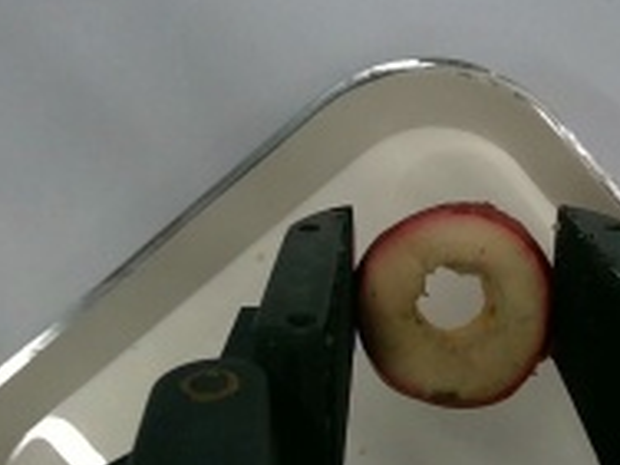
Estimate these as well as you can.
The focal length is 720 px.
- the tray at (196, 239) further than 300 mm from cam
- Nope
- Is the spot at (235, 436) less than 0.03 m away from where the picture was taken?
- Nope
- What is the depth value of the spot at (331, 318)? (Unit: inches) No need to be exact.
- The depth is 3 in.
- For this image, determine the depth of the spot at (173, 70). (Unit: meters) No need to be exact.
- Estimated at 0.16 m.
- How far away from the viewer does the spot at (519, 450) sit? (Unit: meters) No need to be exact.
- The depth is 0.13 m.
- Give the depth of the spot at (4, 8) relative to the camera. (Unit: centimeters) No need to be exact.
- Somewhere near 17 cm.
